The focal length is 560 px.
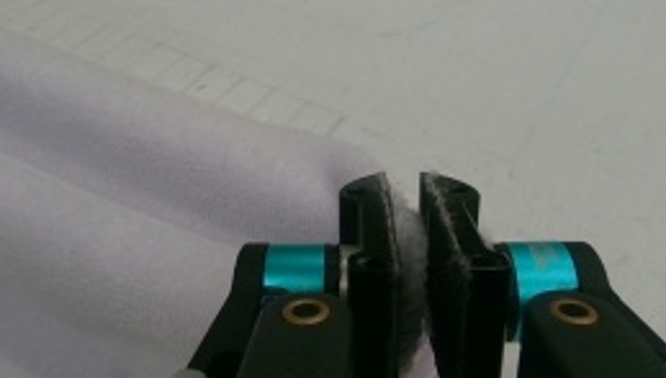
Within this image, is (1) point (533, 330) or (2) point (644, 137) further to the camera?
(2) point (644, 137)

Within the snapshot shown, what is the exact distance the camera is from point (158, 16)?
31.9 centimetres

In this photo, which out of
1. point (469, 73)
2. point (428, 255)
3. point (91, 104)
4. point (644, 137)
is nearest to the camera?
point (428, 255)

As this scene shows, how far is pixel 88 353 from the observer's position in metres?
0.181

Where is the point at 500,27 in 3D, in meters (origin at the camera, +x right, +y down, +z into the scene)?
(0.087, -0.084, 0.288)

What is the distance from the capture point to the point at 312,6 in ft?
1.031

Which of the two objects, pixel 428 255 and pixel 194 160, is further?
pixel 194 160

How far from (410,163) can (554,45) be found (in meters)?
0.109

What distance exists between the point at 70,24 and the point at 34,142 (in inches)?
6.58

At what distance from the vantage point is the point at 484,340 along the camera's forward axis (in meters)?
0.078

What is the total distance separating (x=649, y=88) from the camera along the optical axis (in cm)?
25.0

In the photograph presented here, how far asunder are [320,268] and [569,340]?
35 mm

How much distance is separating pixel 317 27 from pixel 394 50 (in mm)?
46

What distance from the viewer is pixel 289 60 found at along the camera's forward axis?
0.282m

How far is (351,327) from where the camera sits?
66 mm

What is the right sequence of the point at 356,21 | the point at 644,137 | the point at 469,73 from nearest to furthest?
1. the point at 644,137
2. the point at 469,73
3. the point at 356,21

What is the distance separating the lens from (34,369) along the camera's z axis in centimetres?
18.1

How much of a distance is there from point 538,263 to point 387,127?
0.555 feet

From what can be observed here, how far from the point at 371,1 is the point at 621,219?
180 mm

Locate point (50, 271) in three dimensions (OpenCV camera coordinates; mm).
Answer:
(-89, 26, 178)

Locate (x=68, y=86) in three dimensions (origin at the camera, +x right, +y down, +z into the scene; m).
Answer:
(-0.083, -0.032, 0.177)

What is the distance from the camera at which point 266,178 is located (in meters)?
0.144

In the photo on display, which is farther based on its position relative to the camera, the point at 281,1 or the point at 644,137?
the point at 281,1
